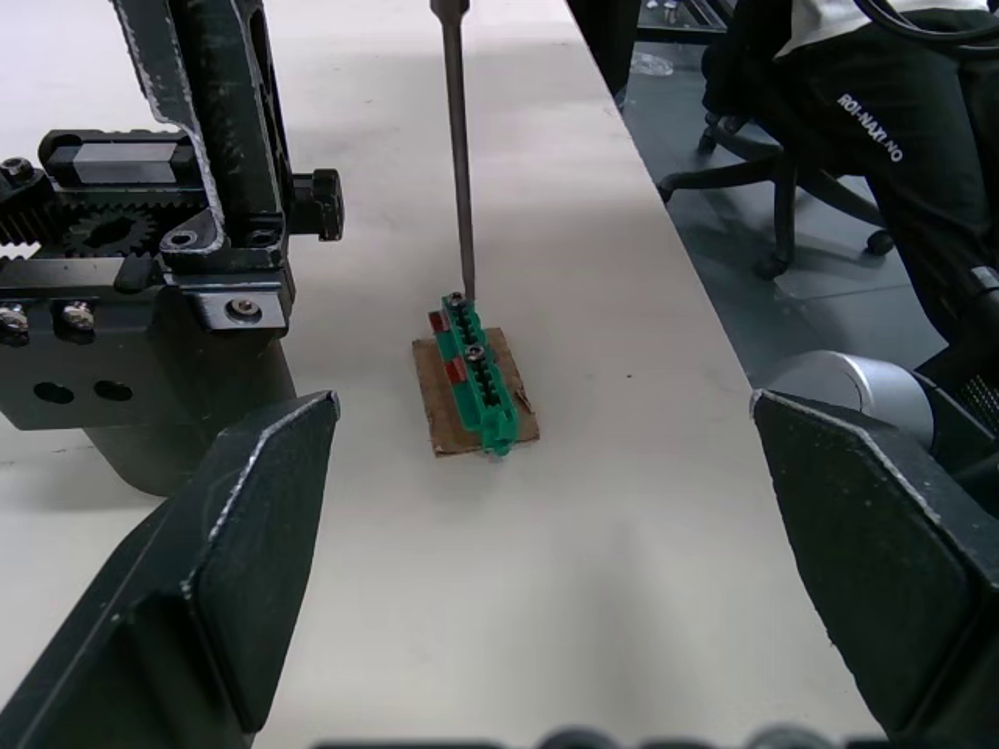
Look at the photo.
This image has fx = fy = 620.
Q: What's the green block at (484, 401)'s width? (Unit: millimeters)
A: 13
